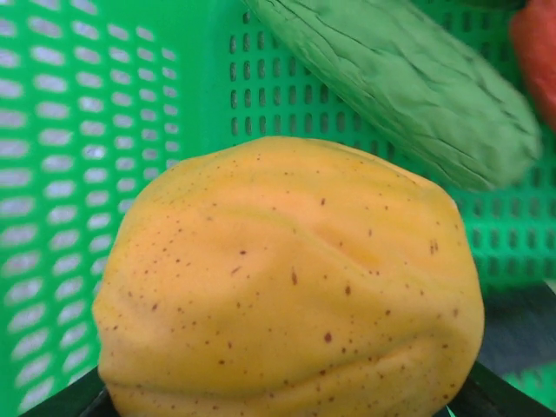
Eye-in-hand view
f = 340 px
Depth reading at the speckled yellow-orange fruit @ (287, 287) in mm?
55 mm.
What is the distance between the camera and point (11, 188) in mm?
82 mm.
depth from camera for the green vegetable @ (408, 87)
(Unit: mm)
99 mm.
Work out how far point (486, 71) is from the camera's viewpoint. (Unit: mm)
96 mm.
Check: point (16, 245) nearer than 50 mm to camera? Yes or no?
No.
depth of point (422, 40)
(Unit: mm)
98 mm.
